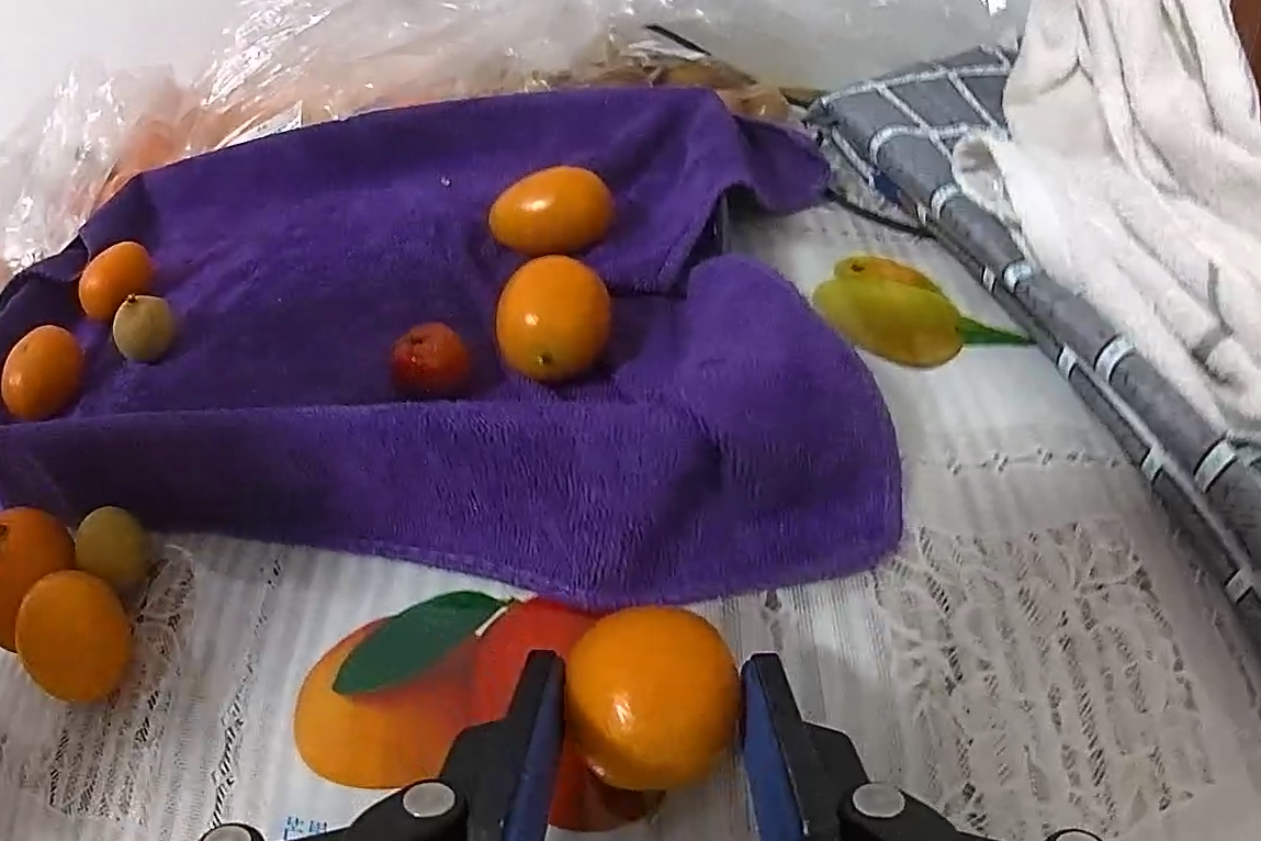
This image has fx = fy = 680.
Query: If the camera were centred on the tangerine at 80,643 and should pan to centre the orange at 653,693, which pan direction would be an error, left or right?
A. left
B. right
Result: A.
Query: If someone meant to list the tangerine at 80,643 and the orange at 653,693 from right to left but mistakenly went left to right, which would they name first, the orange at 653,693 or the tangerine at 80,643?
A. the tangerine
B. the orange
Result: A.
